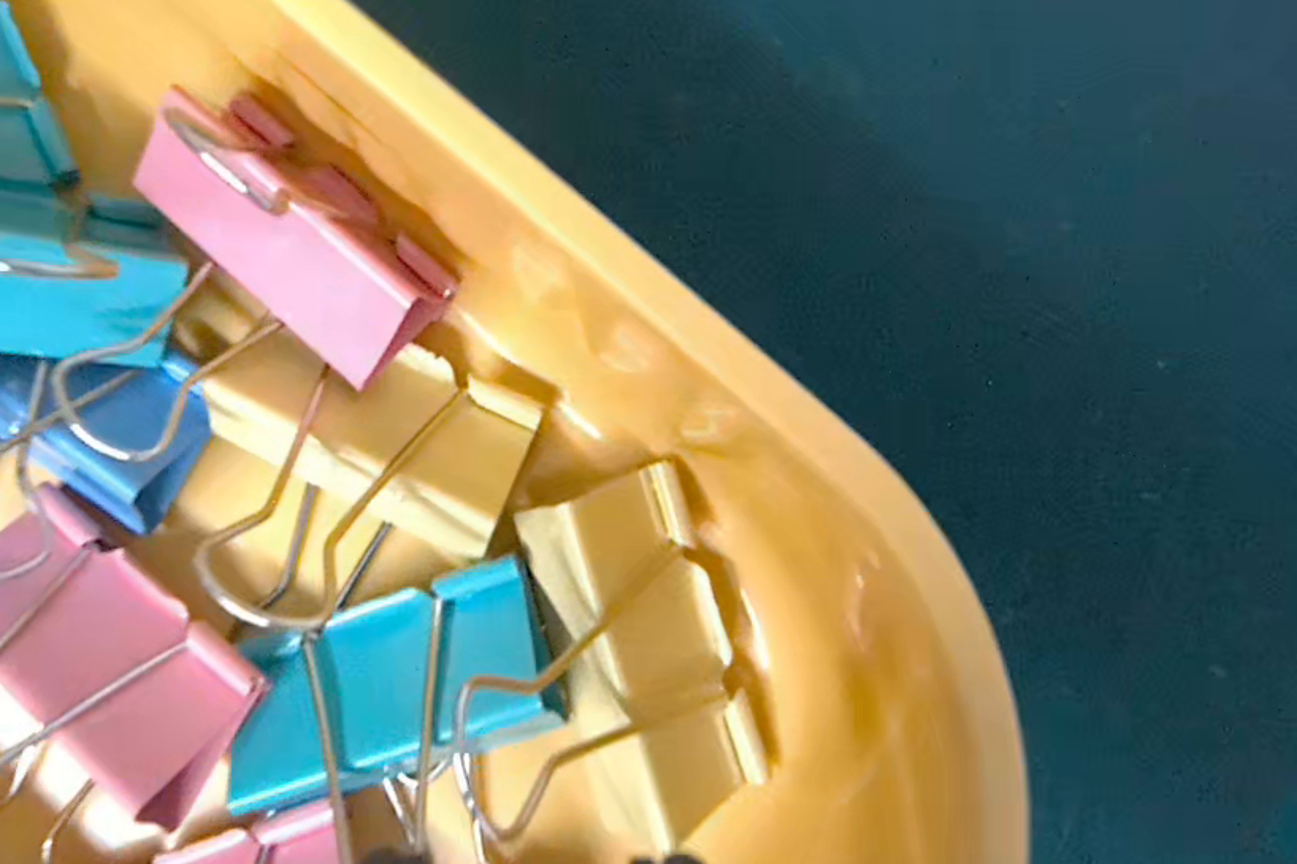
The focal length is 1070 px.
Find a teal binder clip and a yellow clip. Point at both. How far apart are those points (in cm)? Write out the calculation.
Teal binder clip: at (45, 271), depth ≈ 17.1 cm
Yellow clip: at (615, 568), depth ≈ 18.1 cm
Gap across the image ≈ 10.4 cm
Depth gap = 18.1 - 17.1 = 1.0 cm
Straight-line distance = sqrt(gap across the image^2 + depth gap^2) = sqrt(10.4^2 + 1.0^2) = 10.4 cm
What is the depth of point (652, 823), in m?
0.175
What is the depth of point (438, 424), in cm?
18.7
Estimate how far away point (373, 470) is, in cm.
18.6
